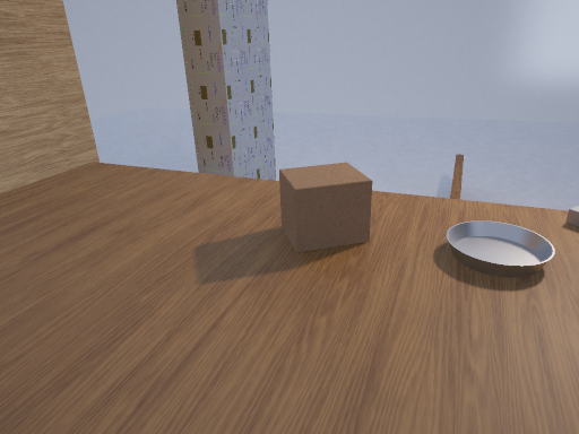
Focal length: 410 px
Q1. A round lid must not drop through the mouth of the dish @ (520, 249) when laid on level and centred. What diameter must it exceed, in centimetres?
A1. 9.6

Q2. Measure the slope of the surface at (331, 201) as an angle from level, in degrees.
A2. 90

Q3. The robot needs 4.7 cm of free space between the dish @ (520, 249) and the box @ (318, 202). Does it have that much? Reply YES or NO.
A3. YES

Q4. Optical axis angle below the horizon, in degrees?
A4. 24

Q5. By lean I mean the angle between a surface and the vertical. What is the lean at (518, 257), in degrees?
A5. 90

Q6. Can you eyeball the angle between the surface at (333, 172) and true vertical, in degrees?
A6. 90

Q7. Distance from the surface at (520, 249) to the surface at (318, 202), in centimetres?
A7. 21.9

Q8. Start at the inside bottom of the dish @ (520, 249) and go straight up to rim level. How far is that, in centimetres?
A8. 1.5

